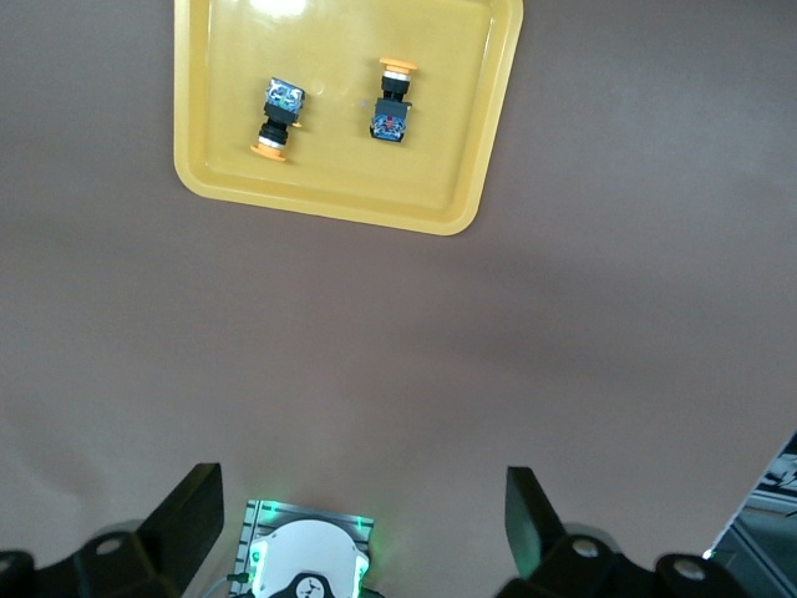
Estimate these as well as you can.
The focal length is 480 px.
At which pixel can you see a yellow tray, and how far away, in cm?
(363, 192), 56 cm

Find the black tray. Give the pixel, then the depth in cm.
no black tray visible

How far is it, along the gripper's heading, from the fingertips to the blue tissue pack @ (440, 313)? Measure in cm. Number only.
not visible

